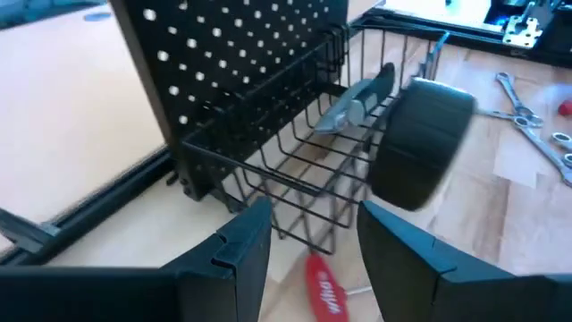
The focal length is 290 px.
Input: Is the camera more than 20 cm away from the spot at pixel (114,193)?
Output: yep
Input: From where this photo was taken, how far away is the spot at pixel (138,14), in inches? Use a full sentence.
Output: The distance from the camera to the spot at pixel (138,14) is 6.8 in.
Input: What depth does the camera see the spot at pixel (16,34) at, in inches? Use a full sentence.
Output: The spot at pixel (16,34) lies at roughly 26.6 in from the camera.
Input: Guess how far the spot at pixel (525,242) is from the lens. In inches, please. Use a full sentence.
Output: The spot at pixel (525,242) lies at roughly 10.5 in from the camera.
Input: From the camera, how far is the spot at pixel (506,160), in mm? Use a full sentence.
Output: The estimated depth of the spot at pixel (506,160) from the camera is 348 mm.
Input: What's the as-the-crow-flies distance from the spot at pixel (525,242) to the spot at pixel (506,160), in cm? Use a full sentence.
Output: Measured point to point, the spot at pixel (525,242) and the spot at pixel (506,160) are 11.9 cm apart.
